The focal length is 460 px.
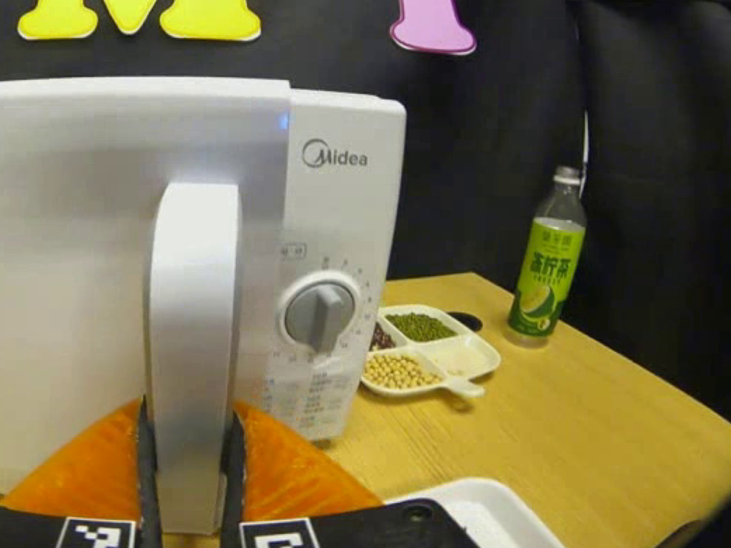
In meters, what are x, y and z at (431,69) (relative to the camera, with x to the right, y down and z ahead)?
(0.134, -0.369, 0.676)

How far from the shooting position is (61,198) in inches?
3.83

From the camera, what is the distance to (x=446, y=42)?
658 millimetres

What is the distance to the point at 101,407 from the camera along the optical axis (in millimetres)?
126

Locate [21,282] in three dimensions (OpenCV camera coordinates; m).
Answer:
(-0.097, 0.006, 0.102)

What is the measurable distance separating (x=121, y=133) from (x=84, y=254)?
1.59 inches

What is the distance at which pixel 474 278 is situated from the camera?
0.691 m

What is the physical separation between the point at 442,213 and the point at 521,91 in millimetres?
327

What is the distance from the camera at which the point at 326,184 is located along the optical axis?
199 mm

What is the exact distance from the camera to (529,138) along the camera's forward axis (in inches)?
32.64

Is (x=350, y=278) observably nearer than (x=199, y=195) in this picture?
No

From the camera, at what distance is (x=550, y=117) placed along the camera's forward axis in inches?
33.10

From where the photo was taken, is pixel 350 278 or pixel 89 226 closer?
pixel 89 226

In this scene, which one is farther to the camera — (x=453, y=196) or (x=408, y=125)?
(x=453, y=196)

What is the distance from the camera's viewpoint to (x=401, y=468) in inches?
11.22

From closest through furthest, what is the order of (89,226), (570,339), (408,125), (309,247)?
1. (89,226)
2. (309,247)
3. (570,339)
4. (408,125)

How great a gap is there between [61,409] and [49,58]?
555mm

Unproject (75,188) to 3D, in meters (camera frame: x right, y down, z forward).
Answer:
(-0.075, -0.025, 0.098)

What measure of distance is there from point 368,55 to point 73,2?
1.454 ft

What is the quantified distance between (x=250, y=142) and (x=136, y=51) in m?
0.525

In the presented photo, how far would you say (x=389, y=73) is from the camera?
64.0 centimetres

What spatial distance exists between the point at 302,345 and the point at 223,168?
0.141m

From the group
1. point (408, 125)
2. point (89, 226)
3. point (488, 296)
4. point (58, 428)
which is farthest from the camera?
point (408, 125)
